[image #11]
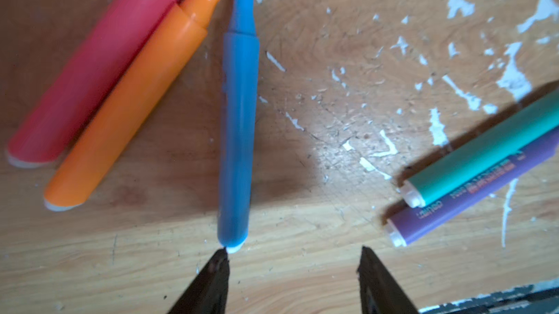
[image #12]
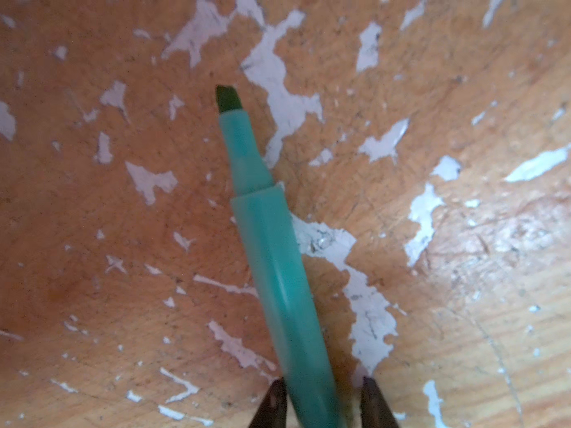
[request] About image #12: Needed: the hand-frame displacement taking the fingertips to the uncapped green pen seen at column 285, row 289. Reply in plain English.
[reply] In the tool frame, the uncapped green pen seen at column 285, row 289 is offset from the fingertips by 0.9 cm left, 4.0 cm up and 0.2 cm forward.
